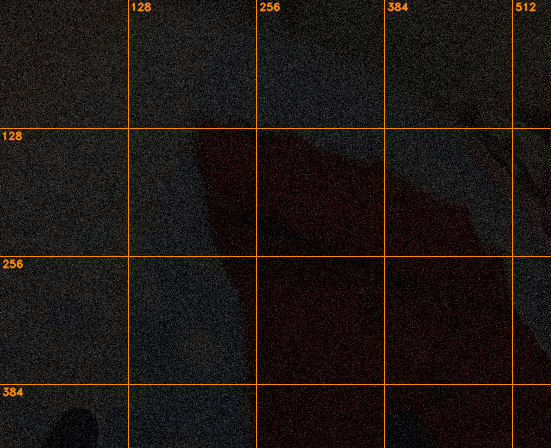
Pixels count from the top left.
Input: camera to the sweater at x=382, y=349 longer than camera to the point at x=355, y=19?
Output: No
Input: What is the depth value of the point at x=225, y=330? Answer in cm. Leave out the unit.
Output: 26.2
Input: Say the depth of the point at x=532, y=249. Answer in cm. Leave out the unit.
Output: 69.0
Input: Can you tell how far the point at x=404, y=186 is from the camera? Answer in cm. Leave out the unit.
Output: 57.7
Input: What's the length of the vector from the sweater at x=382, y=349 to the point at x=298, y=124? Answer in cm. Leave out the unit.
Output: 41.8
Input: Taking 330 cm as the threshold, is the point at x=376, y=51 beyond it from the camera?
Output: No
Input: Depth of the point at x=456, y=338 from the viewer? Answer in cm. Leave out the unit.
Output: 34.3
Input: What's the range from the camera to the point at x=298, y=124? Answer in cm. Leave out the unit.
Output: 62.6
